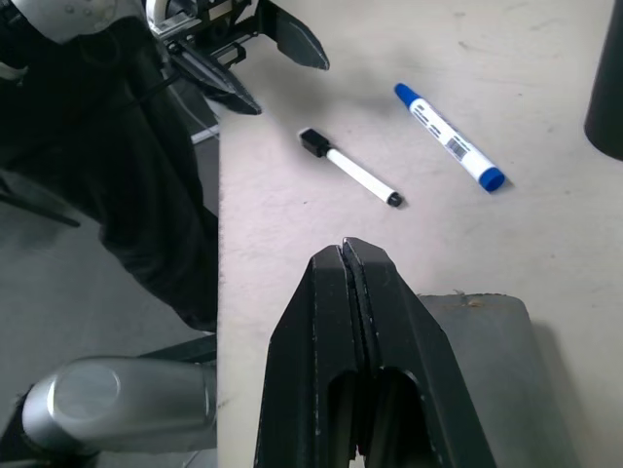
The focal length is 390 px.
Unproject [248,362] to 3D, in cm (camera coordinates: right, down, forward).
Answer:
(-3.1, 7.0, 21.6)

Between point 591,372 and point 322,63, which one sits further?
point 322,63

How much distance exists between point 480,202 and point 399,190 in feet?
0.164

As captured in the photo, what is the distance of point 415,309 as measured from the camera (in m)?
0.071

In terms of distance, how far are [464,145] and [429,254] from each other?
0.082 meters

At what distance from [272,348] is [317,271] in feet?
0.061

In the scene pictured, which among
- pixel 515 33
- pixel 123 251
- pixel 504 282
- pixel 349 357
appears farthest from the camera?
pixel 123 251

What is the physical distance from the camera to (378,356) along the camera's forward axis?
0.061 meters

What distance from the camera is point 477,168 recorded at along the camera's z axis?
23.7cm

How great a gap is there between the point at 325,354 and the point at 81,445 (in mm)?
406

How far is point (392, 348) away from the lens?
6.2 centimetres

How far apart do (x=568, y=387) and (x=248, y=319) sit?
0.160 metres

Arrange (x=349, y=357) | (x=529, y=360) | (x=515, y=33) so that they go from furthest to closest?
1. (x=515, y=33)
2. (x=529, y=360)
3. (x=349, y=357)

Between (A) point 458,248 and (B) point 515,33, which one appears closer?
(A) point 458,248

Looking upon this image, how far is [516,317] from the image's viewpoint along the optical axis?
158 millimetres

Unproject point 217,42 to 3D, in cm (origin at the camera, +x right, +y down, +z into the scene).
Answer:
(-6.6, -14.6, 29.4)

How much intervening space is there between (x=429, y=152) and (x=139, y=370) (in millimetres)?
358

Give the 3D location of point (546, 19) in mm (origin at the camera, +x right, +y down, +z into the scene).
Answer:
(202, -181, 323)

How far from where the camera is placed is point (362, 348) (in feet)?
0.210

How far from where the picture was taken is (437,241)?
0.224 metres

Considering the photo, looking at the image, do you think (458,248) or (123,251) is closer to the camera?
(458,248)

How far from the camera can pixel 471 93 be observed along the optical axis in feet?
0.960

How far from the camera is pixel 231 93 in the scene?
0.271m
